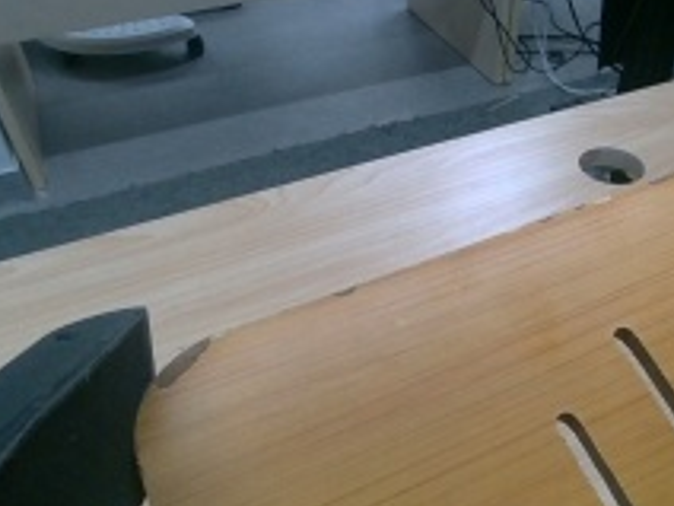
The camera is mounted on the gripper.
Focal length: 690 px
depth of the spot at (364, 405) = 83 millimeters.
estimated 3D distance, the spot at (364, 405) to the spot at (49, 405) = 34 millimeters.
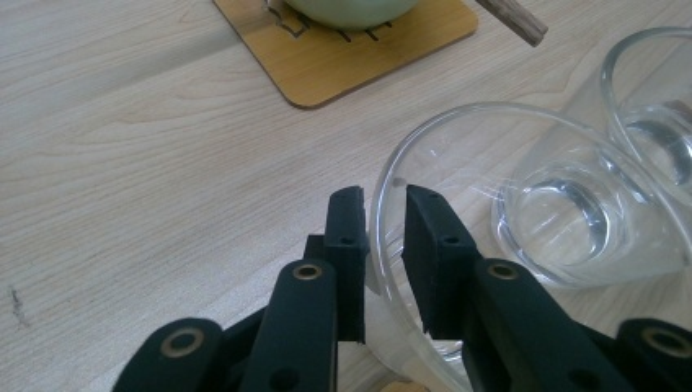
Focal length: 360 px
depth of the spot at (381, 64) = 203 millimeters.
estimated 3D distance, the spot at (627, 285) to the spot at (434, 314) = 140 millimeters.
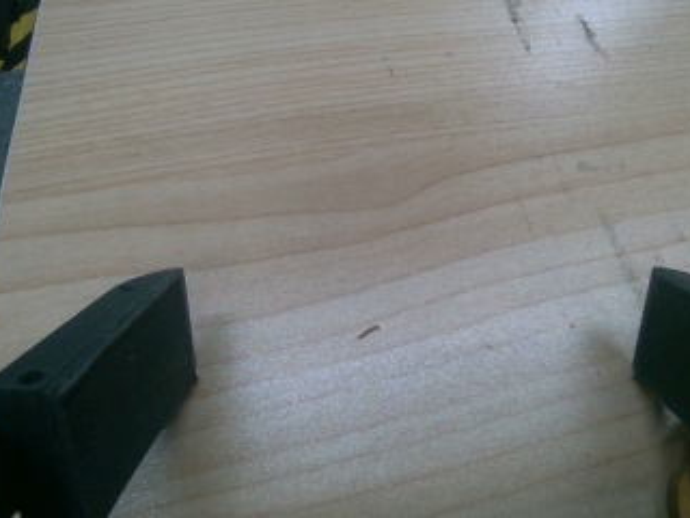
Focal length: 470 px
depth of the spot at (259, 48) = 143 millimeters.
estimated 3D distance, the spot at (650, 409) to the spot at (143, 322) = 97 millimeters.
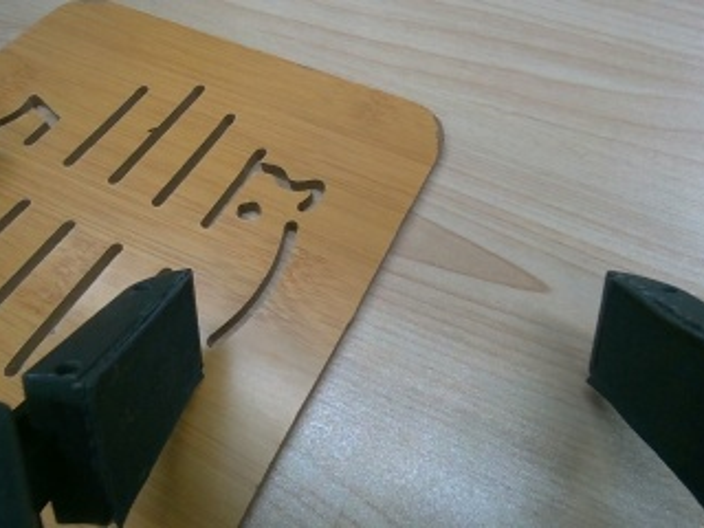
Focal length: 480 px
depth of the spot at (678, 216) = 124 millimeters.
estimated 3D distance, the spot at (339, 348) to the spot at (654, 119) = 117 millimeters.
